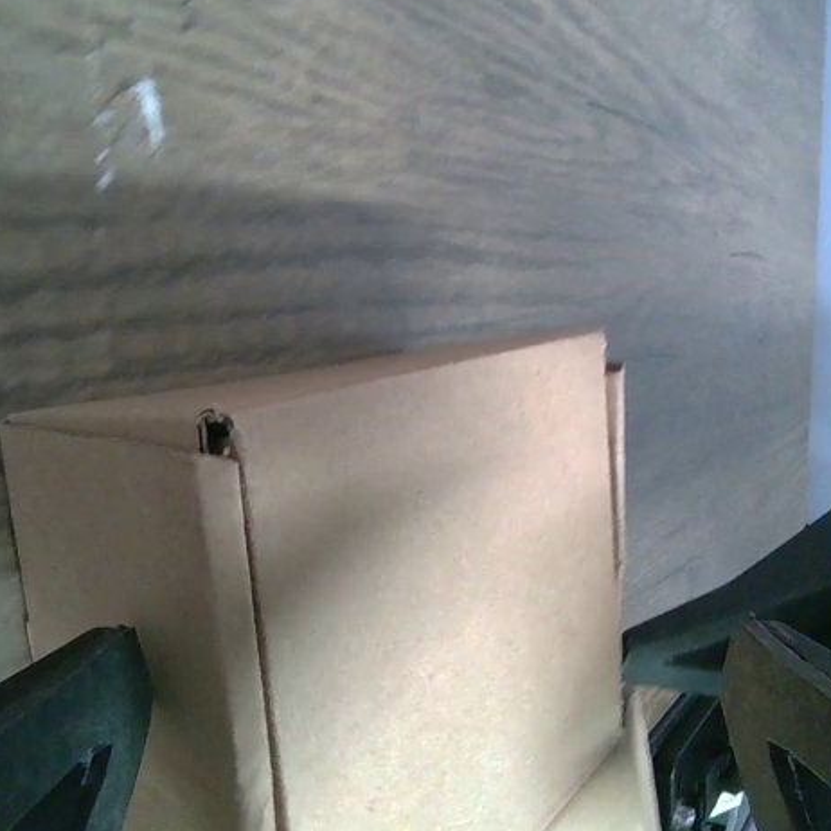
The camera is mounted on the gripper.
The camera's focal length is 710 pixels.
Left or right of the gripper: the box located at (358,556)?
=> Left.
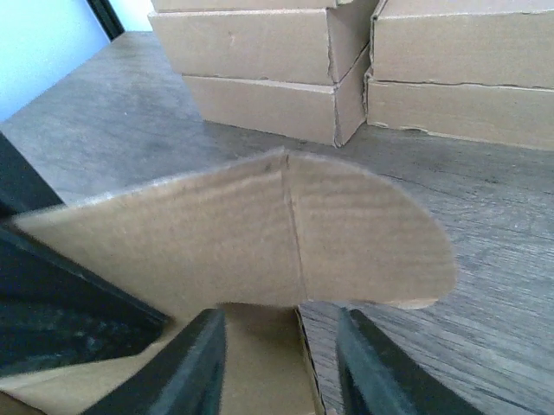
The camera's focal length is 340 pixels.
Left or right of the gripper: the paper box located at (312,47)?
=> Right.
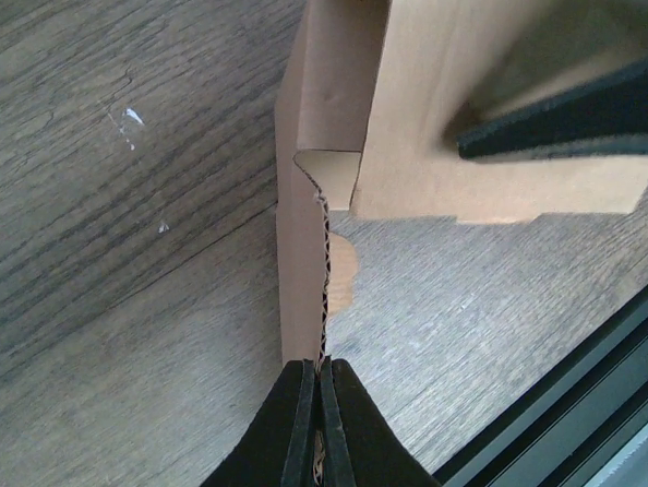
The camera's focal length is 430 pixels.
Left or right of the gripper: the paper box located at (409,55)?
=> Right.
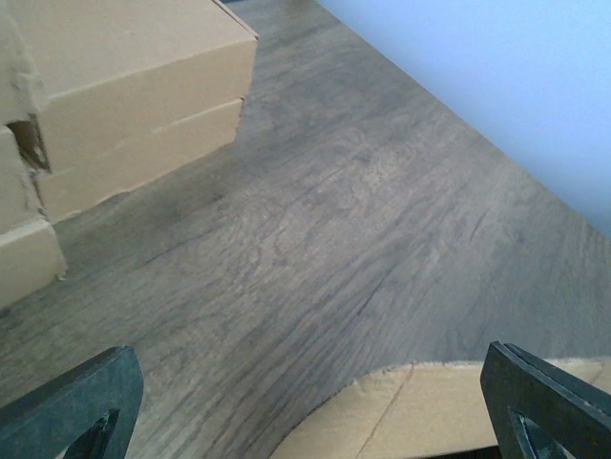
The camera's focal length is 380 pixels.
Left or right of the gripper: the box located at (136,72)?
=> Left.
